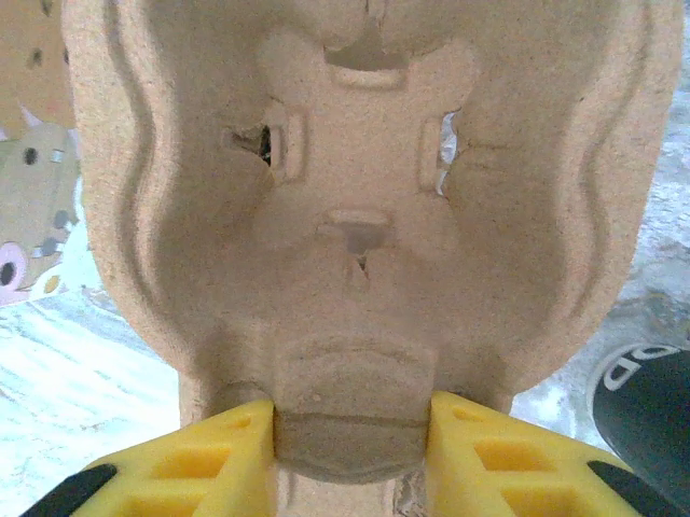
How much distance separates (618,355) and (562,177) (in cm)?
19.6

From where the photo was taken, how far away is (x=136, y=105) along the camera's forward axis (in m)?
0.070

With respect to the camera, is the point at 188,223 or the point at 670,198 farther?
the point at 670,198

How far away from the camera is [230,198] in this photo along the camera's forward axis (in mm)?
96

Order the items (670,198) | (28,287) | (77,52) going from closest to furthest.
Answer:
(77,52)
(28,287)
(670,198)

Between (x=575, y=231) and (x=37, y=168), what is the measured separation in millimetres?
172

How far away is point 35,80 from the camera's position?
0.139m

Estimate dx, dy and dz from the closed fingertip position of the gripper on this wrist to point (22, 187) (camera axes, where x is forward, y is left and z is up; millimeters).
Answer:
(53, 115, 60)

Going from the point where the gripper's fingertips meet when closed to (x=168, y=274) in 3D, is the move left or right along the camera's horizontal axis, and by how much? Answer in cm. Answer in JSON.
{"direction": "left", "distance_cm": 3.6}

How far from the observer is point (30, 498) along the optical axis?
0.839 ft

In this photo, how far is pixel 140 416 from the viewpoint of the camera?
0.816 ft

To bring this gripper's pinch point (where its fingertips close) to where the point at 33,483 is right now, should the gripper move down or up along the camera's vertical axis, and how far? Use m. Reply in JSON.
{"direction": "down", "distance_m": 0.102}

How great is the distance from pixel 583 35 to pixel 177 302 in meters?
0.089

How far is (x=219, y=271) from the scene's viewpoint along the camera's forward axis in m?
0.094

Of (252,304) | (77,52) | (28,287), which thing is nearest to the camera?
(77,52)

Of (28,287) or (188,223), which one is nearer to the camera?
(188,223)

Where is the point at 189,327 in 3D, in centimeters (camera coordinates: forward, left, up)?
(8.4, 3.1, -1.4)

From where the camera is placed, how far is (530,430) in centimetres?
7.3

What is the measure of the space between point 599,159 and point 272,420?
0.077 m

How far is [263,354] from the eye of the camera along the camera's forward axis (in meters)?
0.089

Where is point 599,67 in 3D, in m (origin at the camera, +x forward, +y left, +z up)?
(0.070, -0.042, 0.032)

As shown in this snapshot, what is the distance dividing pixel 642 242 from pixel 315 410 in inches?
8.90

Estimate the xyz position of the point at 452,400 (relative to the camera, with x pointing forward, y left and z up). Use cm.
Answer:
(8.6, -2.2, -2.9)

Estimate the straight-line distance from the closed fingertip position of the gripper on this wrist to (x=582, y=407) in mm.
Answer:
203

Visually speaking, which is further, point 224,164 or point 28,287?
point 28,287

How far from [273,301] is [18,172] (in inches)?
4.52

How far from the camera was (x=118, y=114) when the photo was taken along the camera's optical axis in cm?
7.0
